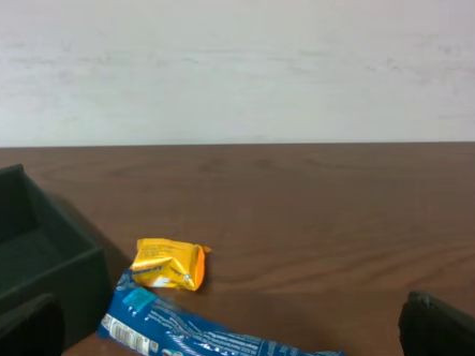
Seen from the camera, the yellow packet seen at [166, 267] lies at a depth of 308 mm.
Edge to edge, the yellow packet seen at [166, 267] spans 41 mm.
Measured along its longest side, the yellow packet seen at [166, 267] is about 62 mm.
